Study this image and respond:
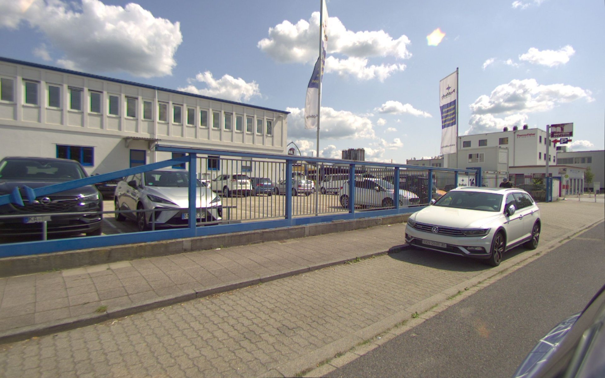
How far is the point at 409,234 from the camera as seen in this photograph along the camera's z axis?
7162 mm

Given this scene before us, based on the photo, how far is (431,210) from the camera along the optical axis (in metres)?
6.91

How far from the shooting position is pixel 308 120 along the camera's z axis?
10.8 metres

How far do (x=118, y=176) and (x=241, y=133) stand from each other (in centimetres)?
2272

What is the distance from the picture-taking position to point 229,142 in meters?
26.8

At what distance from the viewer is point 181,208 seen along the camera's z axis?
648cm

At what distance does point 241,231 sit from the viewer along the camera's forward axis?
670 cm

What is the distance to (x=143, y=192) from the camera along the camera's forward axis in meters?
6.96

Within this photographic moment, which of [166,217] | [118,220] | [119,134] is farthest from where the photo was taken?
[119,134]

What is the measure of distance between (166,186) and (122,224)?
2007mm

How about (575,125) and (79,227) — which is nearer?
(79,227)

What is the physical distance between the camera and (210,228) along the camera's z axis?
21.4 ft

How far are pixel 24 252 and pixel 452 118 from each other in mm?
17575

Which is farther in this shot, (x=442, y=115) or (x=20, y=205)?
(x=442, y=115)

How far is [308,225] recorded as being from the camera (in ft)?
25.9

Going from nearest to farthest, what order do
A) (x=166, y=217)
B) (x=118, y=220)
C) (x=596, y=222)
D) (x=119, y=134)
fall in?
(x=166, y=217) → (x=118, y=220) → (x=596, y=222) → (x=119, y=134)

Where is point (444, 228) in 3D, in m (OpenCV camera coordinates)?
(2.94, 0.83, 6.30)

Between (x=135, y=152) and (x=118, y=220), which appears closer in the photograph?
(x=118, y=220)

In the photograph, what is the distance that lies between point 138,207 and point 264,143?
2224 cm

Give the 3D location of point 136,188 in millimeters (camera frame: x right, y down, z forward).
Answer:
(-3883, 64, 7494)

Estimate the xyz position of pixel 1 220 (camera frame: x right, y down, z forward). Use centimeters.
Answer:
(-469, 54, 494)

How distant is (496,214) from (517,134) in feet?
263

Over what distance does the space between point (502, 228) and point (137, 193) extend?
26.6ft
